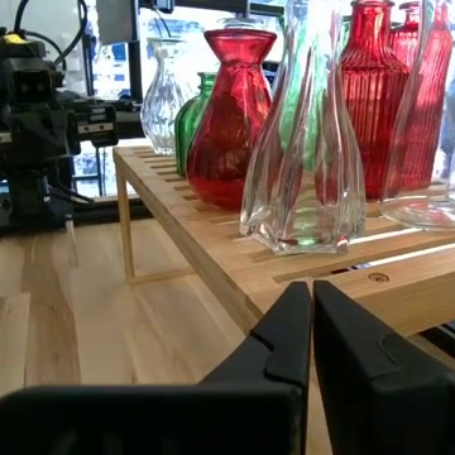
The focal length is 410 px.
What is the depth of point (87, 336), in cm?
40.4
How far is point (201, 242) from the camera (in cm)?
20.9
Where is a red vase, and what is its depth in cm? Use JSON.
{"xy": [236, 109], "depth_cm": 24.1}
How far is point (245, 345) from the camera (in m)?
0.069
